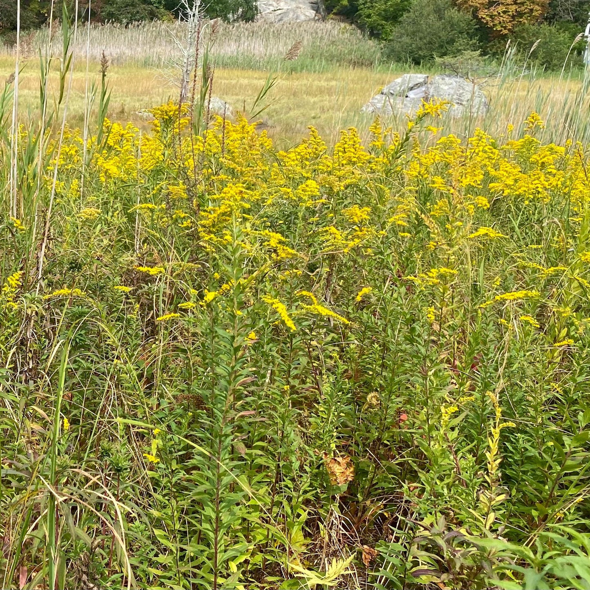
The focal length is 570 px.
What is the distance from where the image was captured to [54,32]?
201 centimetres

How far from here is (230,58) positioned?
18781mm

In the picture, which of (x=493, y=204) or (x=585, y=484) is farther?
(x=493, y=204)

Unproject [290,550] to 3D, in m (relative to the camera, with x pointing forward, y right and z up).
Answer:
(1.56, -0.01, -0.69)

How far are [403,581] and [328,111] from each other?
9.81 m

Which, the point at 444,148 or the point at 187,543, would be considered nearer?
the point at 187,543

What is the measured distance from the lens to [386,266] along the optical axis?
7.41 ft

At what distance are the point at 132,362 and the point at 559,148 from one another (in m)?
3.05

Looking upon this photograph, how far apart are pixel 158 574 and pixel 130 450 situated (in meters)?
0.36

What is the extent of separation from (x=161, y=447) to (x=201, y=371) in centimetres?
25

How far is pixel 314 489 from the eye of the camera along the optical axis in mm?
1656

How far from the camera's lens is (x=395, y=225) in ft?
9.22

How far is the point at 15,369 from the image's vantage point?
191 centimetres

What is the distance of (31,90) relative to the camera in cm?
1163

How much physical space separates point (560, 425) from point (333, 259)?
111cm

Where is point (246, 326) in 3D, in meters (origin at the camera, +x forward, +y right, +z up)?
(1.45, -0.12, -0.08)

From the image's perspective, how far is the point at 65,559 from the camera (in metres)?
1.20

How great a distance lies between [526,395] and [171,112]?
6.43 feet

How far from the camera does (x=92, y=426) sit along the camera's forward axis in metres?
1.80

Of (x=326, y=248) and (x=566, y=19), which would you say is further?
(x=566, y=19)

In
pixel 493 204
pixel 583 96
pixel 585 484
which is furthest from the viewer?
pixel 583 96

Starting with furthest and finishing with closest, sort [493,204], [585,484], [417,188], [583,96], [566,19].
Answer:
[566,19], [583,96], [493,204], [417,188], [585,484]

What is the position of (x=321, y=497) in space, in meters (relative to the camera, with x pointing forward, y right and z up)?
(1.60, 0.07, -0.56)
